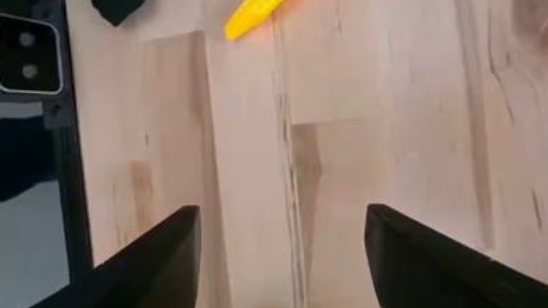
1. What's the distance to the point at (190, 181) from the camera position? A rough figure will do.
About 251 mm.
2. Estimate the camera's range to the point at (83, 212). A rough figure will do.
About 280 mm.
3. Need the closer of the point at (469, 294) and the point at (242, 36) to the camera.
The point at (469, 294).
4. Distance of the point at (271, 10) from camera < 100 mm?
No.
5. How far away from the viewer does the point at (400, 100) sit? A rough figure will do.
About 211 mm.
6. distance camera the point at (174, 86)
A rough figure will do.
About 250 mm.
